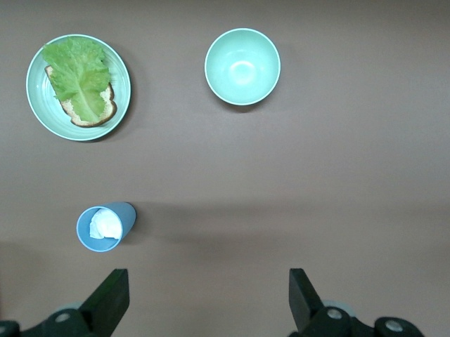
If this photo were cropped to just its right half, would most of the blue cup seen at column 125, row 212 survive the crop?
No

To centre the green plate seen at column 46, row 107 in the next shot, should the wrist yaw right or left?
Left

To hold on to the blue cup for as long as possible while panning, which way should the camera go, left or right?
Left

